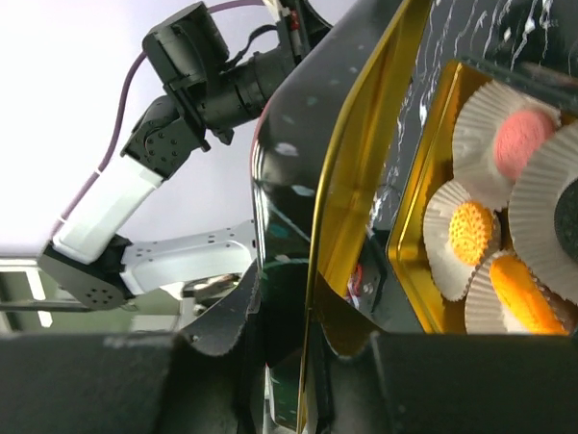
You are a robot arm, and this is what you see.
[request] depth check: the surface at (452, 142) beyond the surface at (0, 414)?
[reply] yes
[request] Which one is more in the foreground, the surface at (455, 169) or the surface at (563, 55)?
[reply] the surface at (563, 55)
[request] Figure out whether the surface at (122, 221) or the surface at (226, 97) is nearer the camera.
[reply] the surface at (226, 97)
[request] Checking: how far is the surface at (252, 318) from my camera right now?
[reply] around 3.5 inches
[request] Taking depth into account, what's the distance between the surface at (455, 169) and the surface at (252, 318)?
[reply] around 9.8 inches
